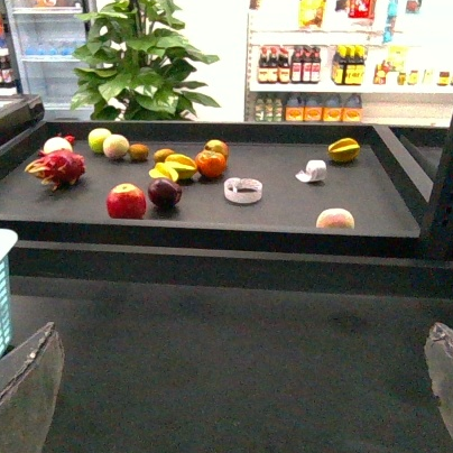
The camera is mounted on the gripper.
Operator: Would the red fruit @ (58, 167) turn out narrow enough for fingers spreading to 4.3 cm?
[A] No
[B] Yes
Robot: A
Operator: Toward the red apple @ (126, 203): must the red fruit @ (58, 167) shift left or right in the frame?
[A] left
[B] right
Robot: B
